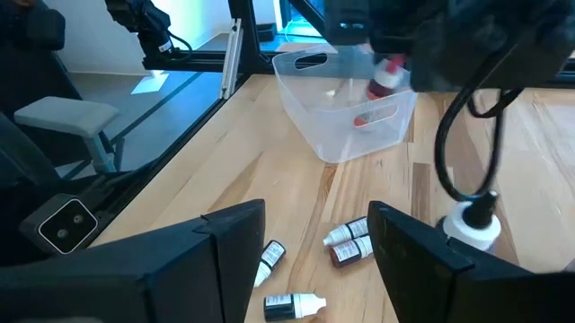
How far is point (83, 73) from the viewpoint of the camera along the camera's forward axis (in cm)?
325.1

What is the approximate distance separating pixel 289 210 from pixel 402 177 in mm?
138

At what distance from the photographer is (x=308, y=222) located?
11.93 inches

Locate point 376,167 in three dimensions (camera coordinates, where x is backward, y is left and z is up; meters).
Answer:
(-0.356, -0.102, -0.005)

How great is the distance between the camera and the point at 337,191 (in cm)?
33.1

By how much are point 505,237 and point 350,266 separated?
0.146 m

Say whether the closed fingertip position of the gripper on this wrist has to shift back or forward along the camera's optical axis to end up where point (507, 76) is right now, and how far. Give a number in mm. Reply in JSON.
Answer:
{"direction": "forward", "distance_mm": 54}

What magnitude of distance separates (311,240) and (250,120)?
0.810 ft

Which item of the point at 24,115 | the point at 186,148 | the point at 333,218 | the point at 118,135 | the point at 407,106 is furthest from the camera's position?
the point at 118,135

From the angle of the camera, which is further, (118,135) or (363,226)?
(118,135)

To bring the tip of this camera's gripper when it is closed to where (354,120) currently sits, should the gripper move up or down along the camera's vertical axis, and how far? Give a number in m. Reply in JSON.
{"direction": "up", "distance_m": 0.066}

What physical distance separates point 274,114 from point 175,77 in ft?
9.048

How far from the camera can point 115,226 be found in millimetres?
323

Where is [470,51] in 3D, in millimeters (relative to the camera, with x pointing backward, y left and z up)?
(-159, -97, 61)

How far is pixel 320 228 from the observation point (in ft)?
0.969

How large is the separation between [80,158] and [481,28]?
86.82 inches

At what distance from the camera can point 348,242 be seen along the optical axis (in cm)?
25.9

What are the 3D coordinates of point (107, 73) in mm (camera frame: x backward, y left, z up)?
(-3150, 2027, 983)

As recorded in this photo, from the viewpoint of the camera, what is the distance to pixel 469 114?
420 mm

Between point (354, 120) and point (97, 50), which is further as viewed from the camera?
point (97, 50)

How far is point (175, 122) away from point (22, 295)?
7.753ft

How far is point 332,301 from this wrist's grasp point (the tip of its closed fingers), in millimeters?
162

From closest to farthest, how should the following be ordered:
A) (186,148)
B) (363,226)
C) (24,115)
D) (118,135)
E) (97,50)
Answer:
1. (363,226)
2. (186,148)
3. (24,115)
4. (118,135)
5. (97,50)

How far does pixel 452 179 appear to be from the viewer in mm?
327

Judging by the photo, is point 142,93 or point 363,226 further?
point 142,93

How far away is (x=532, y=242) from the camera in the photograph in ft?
0.853

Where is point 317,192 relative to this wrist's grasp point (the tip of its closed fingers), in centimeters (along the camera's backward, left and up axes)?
(-22.4, -1.7, -1.5)
